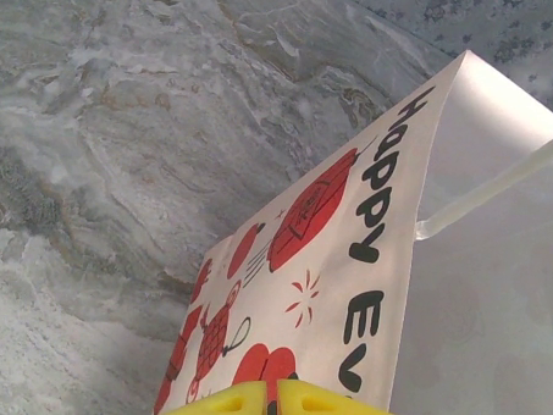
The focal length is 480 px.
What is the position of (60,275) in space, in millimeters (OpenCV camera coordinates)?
(-149, 47, 323)

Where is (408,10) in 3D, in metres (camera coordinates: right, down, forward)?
(0.160, -0.239, 0.592)

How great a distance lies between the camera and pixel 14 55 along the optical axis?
362 millimetres

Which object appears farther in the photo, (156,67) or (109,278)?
(156,67)

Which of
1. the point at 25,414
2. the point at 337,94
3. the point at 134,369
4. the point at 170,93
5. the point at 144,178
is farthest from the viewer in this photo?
the point at 337,94

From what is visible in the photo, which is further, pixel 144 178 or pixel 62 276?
pixel 144 178

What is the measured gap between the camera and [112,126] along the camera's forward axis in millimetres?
378

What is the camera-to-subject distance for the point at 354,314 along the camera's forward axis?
0.108 m

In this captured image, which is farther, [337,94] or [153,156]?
[337,94]

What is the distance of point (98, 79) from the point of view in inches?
15.19

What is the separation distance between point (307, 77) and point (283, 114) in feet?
0.190

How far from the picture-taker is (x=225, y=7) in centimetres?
47.4

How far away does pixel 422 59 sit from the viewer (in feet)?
1.920

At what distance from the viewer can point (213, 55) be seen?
17.59 inches

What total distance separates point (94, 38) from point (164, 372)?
276 mm

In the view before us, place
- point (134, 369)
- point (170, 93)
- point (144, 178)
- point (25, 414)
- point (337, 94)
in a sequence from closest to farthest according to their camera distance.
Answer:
1. point (25, 414)
2. point (134, 369)
3. point (144, 178)
4. point (170, 93)
5. point (337, 94)

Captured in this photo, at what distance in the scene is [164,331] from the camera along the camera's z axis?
0.340m

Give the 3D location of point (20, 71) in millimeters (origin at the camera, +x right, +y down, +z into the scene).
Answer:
(-195, -103, 360)

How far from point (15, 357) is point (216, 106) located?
0.255m

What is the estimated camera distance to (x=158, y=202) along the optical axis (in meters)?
0.373

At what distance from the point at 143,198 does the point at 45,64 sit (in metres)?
0.130

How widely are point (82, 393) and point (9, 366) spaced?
0.159 ft

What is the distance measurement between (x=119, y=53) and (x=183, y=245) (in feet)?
0.572
